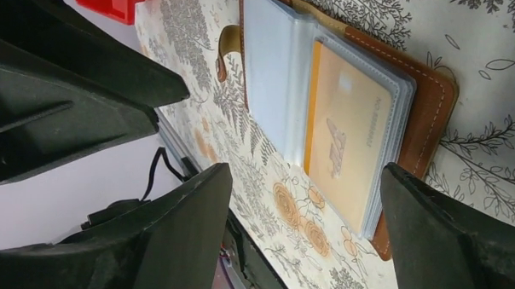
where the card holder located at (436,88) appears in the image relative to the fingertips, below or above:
above
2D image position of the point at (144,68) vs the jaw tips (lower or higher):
higher
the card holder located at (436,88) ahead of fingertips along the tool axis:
1.3 cm
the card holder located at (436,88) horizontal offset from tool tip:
4.8 cm right
